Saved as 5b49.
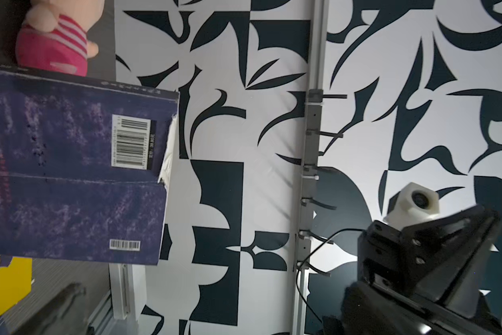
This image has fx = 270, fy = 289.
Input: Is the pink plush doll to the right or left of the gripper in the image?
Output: Left.
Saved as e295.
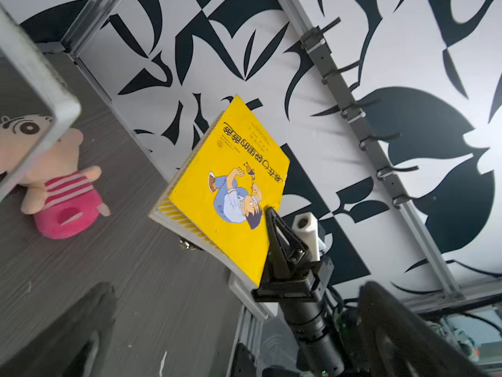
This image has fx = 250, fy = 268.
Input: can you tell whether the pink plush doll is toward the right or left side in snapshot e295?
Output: Left.
